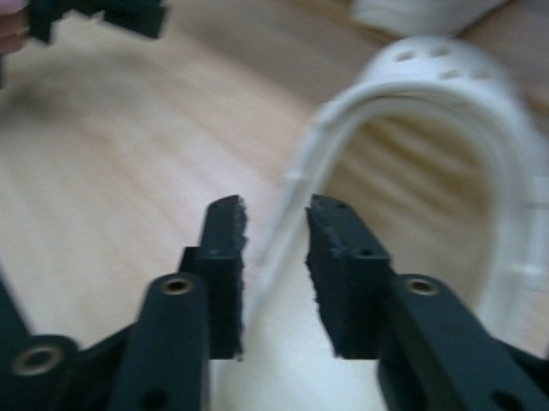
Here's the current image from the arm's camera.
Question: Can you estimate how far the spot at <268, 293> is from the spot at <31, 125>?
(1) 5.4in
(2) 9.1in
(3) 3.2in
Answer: 2

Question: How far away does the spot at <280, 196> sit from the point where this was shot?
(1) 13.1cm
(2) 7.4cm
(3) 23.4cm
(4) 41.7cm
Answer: 3

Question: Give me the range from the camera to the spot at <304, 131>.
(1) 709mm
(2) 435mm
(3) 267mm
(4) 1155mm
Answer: 3

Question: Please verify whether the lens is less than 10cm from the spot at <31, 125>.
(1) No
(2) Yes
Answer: 1

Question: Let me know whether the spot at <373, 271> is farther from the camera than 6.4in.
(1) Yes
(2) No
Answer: 2

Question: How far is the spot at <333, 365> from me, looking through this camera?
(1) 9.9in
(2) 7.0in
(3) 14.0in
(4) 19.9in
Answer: 2

